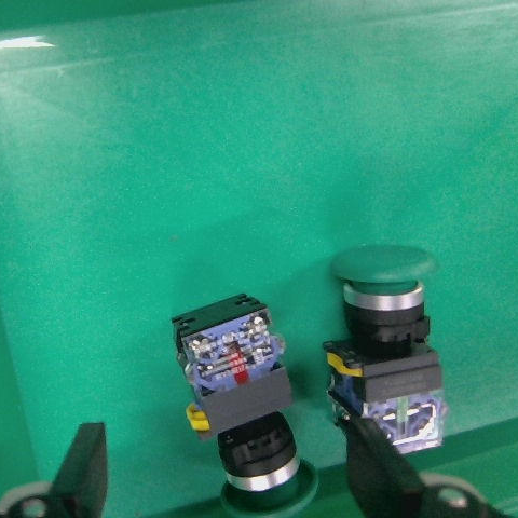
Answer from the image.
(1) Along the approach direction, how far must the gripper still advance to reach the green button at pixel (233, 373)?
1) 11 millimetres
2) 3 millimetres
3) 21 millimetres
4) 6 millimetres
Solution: 3
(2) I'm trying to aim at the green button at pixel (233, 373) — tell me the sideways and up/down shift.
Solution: Right 4 millimetres, up 15 millimetres.
